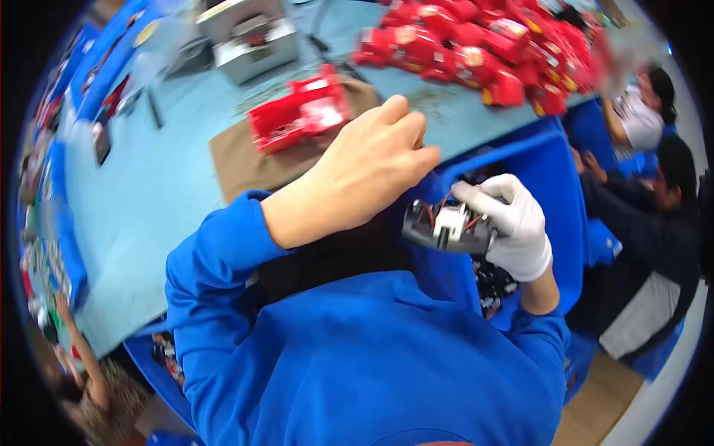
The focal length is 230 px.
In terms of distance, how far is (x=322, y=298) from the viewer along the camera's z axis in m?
0.35

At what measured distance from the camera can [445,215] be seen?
181mm

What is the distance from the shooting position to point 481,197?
0.18 metres

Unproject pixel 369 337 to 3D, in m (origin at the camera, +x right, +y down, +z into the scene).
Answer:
(0.004, 0.120, 0.230)

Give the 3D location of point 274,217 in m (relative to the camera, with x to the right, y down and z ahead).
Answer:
(-0.068, -0.007, 0.162)

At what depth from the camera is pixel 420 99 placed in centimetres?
35.0

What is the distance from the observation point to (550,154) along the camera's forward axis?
43.0 cm

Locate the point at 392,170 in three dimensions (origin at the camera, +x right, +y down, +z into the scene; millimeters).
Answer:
(18, -36, 144)

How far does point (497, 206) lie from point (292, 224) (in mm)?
167

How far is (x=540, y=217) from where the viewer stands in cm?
16.2

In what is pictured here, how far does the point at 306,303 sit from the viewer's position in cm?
33.8

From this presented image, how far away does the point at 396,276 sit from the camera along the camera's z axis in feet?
1.31

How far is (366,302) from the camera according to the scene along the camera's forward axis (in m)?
0.32
